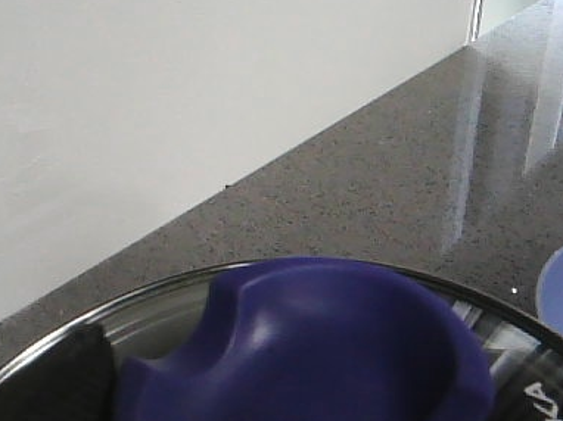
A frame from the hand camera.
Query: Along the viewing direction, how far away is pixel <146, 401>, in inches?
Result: 4.6
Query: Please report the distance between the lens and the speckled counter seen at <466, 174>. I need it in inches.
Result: 21.0
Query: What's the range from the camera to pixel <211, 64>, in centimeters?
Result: 45.8
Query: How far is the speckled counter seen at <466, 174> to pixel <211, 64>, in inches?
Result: 8.2
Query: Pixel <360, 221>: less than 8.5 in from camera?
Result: no
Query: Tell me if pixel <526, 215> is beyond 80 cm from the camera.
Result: no
